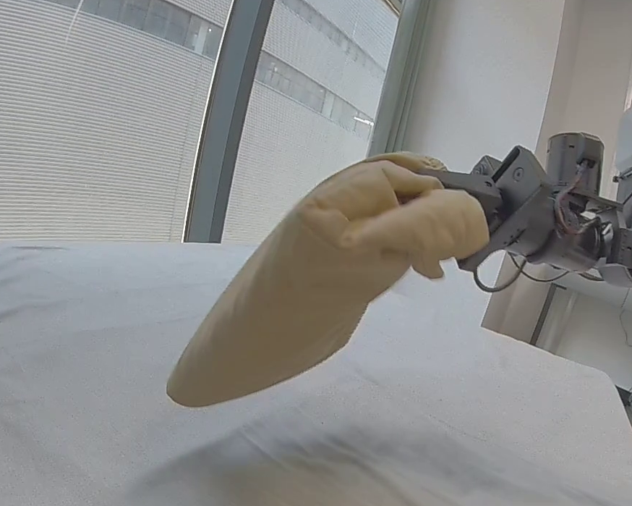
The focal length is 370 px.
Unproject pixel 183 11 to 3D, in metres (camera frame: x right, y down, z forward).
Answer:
(-0.485, -0.929, 1.294)

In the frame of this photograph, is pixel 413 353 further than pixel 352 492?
Yes

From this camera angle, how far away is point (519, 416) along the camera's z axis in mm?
514

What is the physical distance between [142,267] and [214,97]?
0.889 meters

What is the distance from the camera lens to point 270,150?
1.727m

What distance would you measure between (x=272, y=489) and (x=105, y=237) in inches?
49.58

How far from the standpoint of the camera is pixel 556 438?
1.526 feet

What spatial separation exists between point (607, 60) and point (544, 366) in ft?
8.398

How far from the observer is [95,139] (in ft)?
3.832

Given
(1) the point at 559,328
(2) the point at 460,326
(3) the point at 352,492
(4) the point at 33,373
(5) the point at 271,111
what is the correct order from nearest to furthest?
(3) the point at 352,492 < (4) the point at 33,373 < (2) the point at 460,326 < (5) the point at 271,111 < (1) the point at 559,328

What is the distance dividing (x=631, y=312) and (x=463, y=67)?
5.993ft

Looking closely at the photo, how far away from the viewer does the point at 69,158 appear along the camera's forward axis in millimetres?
1109

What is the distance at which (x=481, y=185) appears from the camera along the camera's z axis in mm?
286

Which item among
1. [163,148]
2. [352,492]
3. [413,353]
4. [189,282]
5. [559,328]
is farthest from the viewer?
[559,328]

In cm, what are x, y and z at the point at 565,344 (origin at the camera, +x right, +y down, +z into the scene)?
(171.1, 54.8, 221.0)

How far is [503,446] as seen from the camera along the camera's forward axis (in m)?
0.416

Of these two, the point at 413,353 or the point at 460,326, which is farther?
the point at 460,326

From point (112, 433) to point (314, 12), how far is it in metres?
1.980

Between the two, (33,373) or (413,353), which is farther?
(413,353)

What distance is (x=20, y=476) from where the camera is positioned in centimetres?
20.1

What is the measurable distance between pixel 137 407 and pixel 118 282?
0.453 m

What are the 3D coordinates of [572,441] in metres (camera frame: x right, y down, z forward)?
(0.407, 0.275, 0.462)

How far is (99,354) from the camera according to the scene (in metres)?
0.414
